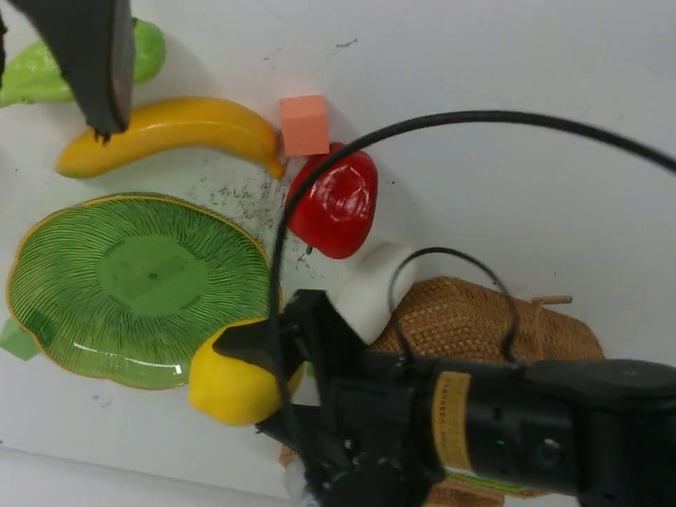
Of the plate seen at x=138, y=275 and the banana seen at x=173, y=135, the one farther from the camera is the plate.
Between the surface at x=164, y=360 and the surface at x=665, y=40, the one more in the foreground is the surface at x=665, y=40.
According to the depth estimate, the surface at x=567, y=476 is 29.4 centimetres from the camera.
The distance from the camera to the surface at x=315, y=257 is 63.0 centimetres.
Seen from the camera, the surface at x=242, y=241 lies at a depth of 58.4 centimetres.
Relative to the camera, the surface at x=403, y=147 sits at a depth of 55.9 centimetres.
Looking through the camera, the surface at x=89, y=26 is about 7.8 centimetres away.
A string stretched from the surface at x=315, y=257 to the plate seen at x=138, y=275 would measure 17.3 centimetres.
